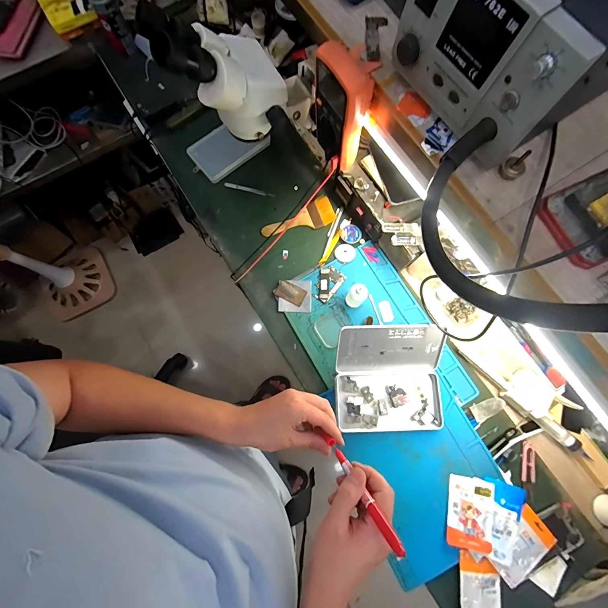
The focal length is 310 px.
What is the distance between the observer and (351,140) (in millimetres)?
488

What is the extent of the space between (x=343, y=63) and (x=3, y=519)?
1.764 ft

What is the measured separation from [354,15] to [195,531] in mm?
642

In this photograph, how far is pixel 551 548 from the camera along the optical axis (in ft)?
1.74

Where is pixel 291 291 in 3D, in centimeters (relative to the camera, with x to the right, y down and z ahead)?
(-2.5, -2.5, 63.7)

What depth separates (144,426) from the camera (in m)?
0.38

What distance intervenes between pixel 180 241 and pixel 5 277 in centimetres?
77.3

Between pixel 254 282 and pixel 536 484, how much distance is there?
64.8 centimetres

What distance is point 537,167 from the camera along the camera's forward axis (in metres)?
0.38

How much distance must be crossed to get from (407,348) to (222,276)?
1170 mm

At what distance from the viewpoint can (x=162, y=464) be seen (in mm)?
321

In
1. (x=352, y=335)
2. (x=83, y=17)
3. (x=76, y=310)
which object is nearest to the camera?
(x=352, y=335)

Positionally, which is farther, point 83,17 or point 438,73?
point 83,17

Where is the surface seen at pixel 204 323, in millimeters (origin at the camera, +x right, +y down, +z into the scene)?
(-496, 95, 1544)

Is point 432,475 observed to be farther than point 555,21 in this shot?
Yes

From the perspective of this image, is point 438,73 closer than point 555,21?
No

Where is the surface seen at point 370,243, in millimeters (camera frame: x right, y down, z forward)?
(145, -131, 671)

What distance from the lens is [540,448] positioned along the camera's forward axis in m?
0.57

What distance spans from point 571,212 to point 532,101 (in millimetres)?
153

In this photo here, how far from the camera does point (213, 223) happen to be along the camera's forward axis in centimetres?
68.3

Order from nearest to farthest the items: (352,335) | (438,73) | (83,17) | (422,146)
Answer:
(438,73) < (422,146) < (352,335) < (83,17)

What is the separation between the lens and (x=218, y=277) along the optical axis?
60.80 inches

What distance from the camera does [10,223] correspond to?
1.25 metres
